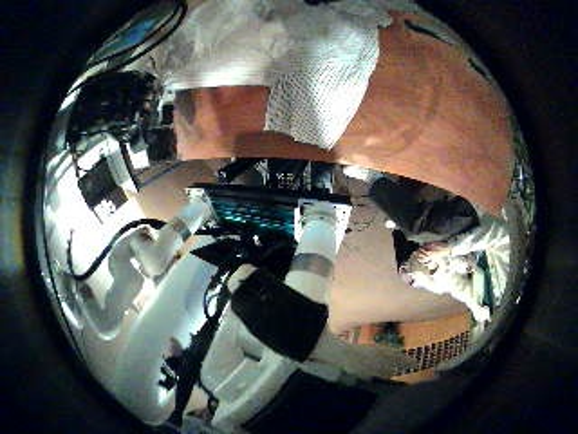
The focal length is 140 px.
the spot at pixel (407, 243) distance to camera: 24.7 in
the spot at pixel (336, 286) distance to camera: 77.4 in
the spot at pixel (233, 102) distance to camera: 7.7 in
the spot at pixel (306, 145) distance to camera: 8.3 in
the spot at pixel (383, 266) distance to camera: 53.7 in
